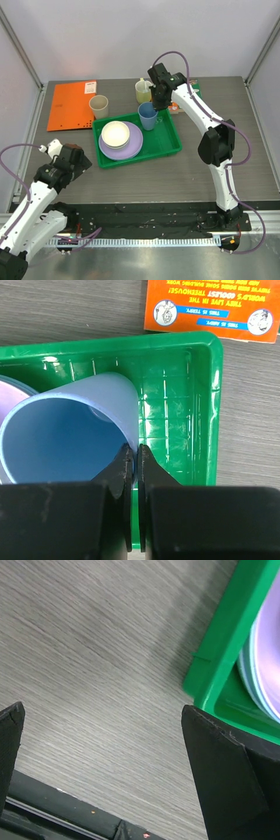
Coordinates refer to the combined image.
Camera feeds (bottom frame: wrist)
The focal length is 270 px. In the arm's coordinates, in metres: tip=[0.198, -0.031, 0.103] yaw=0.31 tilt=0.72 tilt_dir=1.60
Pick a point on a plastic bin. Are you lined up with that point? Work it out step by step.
Plastic bin: pixel (227, 643)
Where the gripper would land if lowered straight down: (81, 678)
Gap right in the image ≈ 0.099 m
Gap up in the image ≈ 0.034 m
Image right, in the arm's axes = (cos(yaw), sin(yaw)) = (cos(0.31), sin(0.31)) = (0.952, 0.305)
Image up, in the arm's axes = (-sin(yaw), cos(yaw)) = (-0.305, 0.952)
Move = gap right × image right + gap up × image up = 0.099 × (0.952, 0.305) + 0.034 × (-0.305, 0.952) = (0.084, 0.063) m
New position = tip + move = (0.198, -0.031) + (0.084, 0.063) = (0.282, 0.032) m
Length of the move = √(0.084² + 0.063²) = 0.105 m
Lined up (within 0.02 m)? 0.105 ≥ 0.02, so no
